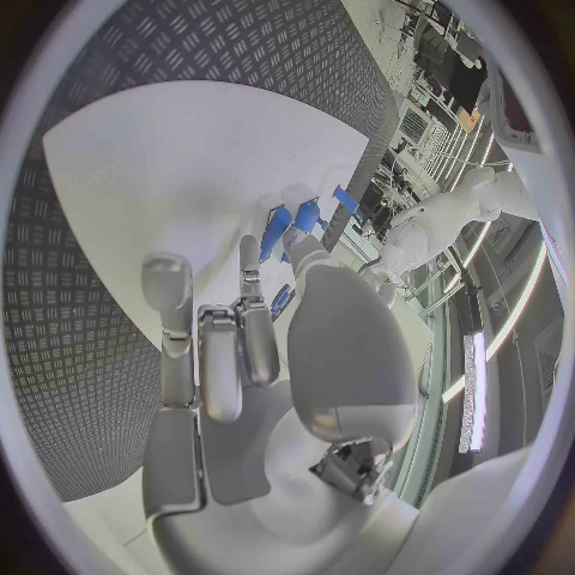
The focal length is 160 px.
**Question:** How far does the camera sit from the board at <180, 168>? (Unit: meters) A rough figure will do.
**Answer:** 0.06 meters

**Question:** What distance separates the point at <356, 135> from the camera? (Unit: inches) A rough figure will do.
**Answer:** 7 inches

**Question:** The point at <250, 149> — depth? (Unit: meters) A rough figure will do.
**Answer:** 0.08 meters

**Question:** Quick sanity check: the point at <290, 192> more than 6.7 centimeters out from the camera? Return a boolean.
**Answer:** true

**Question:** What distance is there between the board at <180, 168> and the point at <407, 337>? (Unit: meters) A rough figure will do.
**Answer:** 1.58 meters

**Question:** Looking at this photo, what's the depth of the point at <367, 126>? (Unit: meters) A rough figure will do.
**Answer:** 0.19 meters

